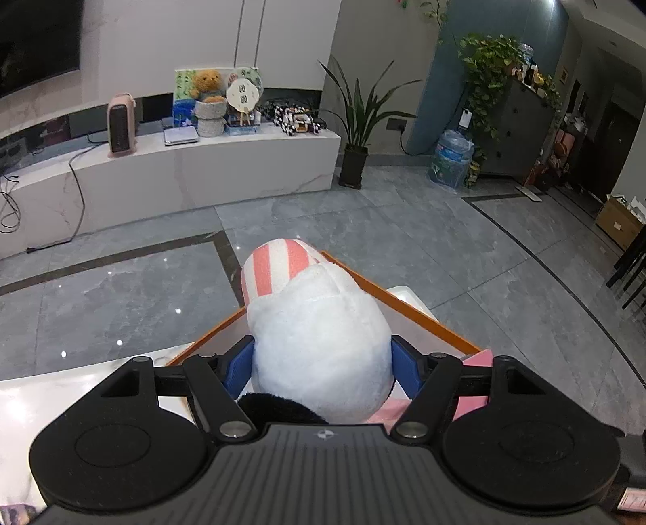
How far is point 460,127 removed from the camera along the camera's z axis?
5.820 ft

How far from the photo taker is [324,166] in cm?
146.0

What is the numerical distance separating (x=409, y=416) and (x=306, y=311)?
0.213 ft

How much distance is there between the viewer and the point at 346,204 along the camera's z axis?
1503mm

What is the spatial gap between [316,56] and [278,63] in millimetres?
210

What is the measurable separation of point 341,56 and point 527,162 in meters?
2.22

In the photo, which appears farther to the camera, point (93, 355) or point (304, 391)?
point (93, 355)

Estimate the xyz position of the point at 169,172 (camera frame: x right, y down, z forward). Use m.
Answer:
(-0.641, -0.406, 1.076)

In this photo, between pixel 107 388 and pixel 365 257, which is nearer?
pixel 107 388

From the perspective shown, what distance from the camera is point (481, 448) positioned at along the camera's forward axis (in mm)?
48

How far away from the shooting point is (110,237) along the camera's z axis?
102.5 cm

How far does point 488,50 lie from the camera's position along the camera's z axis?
147.7 centimetres

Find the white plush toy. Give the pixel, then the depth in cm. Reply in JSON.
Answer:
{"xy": [319, 343], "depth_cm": 11.4}

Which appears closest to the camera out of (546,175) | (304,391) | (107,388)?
(107,388)

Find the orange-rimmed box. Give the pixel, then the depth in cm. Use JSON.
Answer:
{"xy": [420, 319], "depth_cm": 30.1}

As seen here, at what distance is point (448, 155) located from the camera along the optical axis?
182.7cm

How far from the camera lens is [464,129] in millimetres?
1763

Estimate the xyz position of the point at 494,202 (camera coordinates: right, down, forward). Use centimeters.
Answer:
(129.9, -52.4, 202.0)

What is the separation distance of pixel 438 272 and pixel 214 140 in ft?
3.63
